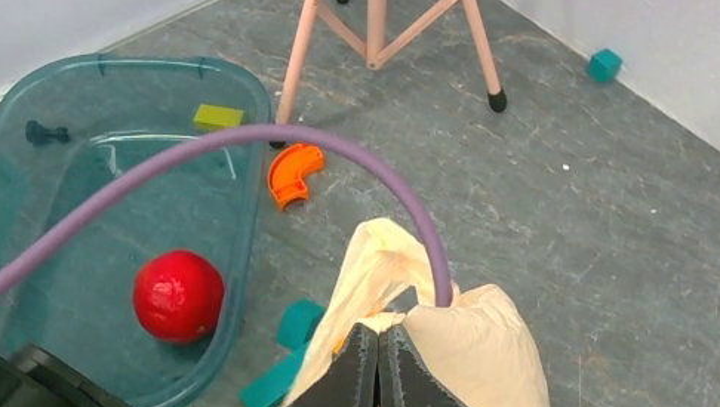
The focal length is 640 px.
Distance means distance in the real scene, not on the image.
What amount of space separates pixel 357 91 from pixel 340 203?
0.526ft

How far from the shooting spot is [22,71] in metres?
0.820

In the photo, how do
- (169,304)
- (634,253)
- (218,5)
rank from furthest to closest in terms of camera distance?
1. (218,5)
2. (634,253)
3. (169,304)

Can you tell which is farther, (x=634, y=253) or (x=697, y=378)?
(x=634, y=253)

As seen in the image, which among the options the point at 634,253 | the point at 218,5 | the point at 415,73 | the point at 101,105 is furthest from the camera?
the point at 218,5

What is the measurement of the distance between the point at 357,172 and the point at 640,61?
34.3cm

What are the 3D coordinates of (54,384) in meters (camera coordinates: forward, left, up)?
(0.260, 0.125, -0.074)

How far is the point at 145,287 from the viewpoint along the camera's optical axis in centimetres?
51.0

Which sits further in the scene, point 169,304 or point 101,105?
point 101,105

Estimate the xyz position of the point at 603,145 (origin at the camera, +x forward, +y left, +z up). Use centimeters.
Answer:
(68.7, -26.3, 6.2)

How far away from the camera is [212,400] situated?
1.698 feet

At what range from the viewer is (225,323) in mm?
469

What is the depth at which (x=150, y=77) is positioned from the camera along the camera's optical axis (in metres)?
0.661

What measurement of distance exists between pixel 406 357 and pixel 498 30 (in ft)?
2.445

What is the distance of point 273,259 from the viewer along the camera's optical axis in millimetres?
600

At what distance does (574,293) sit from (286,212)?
11.19 inches

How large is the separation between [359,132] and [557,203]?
0.725 ft

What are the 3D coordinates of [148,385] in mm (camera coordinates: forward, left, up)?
(526, 175, -152)

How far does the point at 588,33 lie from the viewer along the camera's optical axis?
0.753 metres

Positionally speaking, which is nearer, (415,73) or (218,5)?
(415,73)

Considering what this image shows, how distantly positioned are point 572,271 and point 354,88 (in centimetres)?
31.9

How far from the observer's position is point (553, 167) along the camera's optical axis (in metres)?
0.668

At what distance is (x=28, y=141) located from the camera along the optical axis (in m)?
0.654
